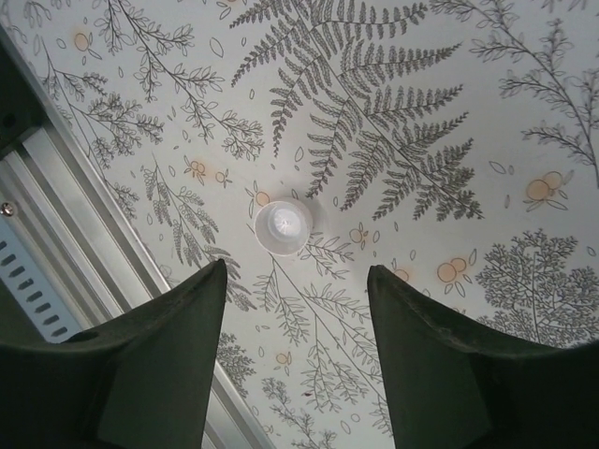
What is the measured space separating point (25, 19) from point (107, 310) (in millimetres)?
189

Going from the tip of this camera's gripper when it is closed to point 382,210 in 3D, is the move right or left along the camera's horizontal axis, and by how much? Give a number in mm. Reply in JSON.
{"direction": "right", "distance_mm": 45}

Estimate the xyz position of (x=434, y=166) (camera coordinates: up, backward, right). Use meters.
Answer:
(0.029, -0.184, 0.067)

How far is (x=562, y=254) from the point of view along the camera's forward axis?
183mm

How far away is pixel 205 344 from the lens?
11.5 centimetres

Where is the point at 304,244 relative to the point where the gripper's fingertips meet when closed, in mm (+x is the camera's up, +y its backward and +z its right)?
(7, -52, 4)

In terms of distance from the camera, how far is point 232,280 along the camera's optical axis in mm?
231

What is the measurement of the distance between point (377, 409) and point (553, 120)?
0.19 meters

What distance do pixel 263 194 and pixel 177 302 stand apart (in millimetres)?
118

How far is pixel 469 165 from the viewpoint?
18.1cm

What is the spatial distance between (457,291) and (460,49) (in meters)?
0.12

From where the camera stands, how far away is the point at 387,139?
0.19 metres

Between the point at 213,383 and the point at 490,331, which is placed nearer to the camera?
the point at 490,331

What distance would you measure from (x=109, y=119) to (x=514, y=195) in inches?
8.96

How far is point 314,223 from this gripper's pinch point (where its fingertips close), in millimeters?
62

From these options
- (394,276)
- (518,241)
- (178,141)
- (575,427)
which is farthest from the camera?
(178,141)

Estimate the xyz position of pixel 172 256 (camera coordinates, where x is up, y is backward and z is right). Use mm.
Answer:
(-22, -237, -83)

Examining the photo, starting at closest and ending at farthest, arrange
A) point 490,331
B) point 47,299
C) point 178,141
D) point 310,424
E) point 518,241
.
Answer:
1. point 490,331
2. point 518,241
3. point 178,141
4. point 310,424
5. point 47,299

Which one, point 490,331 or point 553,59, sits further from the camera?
point 553,59

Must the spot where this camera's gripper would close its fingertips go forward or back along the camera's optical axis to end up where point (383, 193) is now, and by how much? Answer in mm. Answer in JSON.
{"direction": "forward", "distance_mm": 45}

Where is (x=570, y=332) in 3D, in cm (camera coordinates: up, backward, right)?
(-5.8, -19.3, 14.3)

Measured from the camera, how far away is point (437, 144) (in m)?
0.18

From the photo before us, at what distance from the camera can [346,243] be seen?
20.7 cm

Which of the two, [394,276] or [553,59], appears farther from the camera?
[553,59]

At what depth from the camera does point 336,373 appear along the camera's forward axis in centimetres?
23.5

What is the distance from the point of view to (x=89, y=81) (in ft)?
0.70

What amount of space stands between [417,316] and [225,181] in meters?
0.15
